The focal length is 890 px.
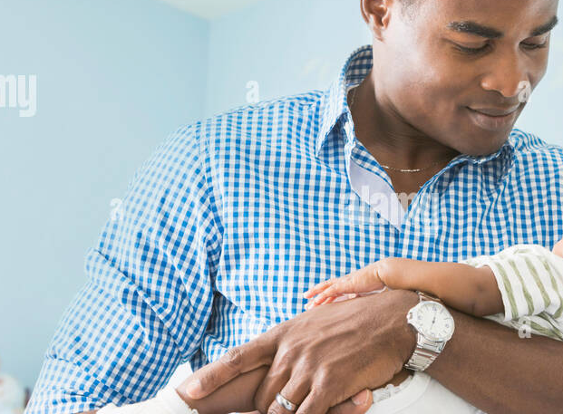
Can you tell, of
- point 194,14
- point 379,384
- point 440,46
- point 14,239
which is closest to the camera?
point 379,384

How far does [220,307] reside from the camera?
3.65ft

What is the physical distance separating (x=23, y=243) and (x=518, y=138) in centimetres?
314

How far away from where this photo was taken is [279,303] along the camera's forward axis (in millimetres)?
1063

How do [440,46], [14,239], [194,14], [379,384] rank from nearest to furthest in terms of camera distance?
1. [379,384]
2. [440,46]
3. [14,239]
4. [194,14]

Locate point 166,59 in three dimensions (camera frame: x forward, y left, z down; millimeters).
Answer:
(4593, 567, -737)

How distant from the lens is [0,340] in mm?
3885

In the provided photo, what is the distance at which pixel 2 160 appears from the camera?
3.91m

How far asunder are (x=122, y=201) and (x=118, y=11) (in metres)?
3.41

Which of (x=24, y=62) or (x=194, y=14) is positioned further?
(x=194, y=14)

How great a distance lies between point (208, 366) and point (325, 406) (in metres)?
0.13

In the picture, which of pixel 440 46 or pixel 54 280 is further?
pixel 54 280

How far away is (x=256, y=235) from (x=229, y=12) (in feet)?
12.3

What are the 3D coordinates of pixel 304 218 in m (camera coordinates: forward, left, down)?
(1.10, -0.03, 0.01)

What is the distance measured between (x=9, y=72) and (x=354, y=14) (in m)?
1.51

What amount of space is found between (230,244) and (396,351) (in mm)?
258

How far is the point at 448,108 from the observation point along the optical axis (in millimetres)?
1127

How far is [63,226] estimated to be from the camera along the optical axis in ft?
13.6

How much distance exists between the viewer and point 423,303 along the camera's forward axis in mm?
944

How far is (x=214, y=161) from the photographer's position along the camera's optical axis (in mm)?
1110

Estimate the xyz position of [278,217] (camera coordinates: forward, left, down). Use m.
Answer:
(1.09, 0.00, 0.01)

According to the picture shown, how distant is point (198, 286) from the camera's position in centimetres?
108
